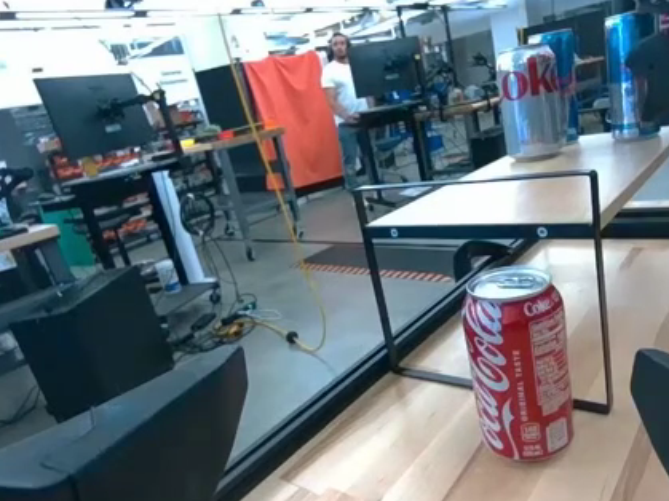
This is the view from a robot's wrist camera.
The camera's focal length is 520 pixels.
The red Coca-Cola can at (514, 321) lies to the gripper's right.
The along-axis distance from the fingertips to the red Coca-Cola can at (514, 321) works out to 18.6cm.
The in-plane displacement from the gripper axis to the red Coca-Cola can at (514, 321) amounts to 6.1cm to the right and 7.3cm down.
